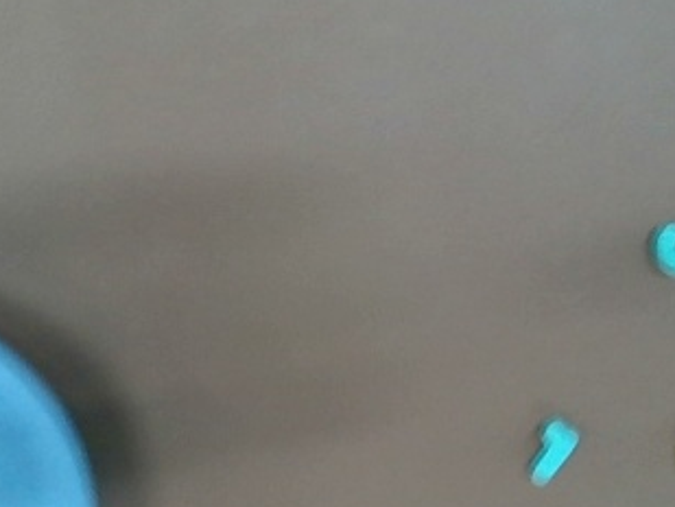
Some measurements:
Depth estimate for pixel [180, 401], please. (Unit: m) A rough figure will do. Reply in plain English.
The camera is separated from pixel [180, 401] by 0.37 m.

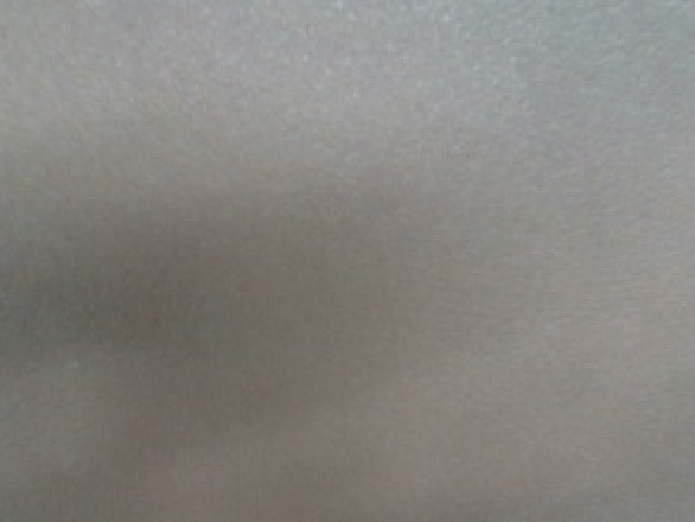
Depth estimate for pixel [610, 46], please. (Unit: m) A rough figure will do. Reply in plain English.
The camera is separated from pixel [610, 46] by 0.13 m.

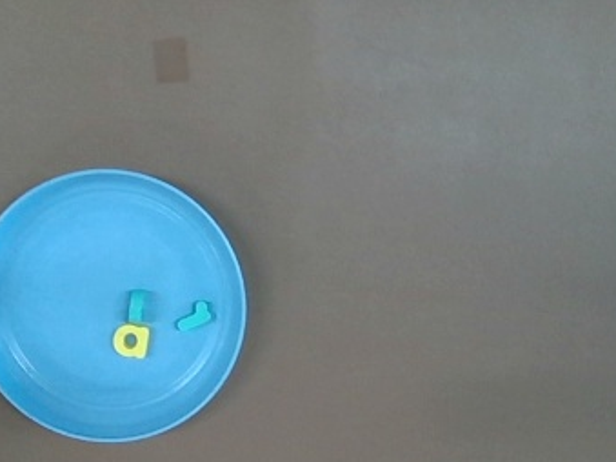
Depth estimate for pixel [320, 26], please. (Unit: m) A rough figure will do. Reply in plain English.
The camera is separated from pixel [320, 26] by 0.51 m.

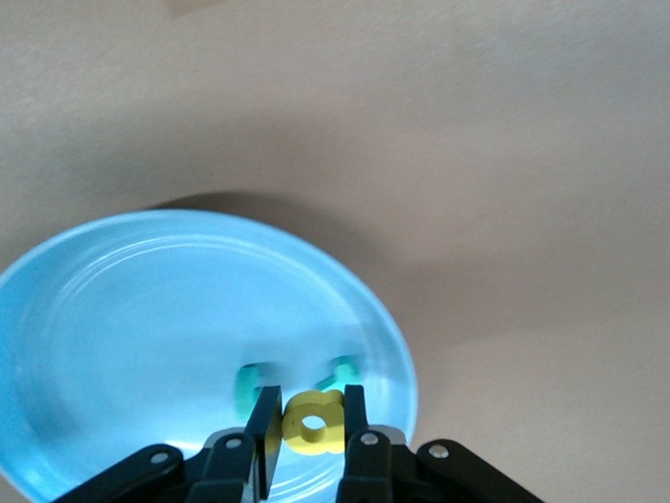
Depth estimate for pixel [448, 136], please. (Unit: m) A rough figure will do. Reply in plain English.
The camera is separated from pixel [448, 136] by 0.17 m.

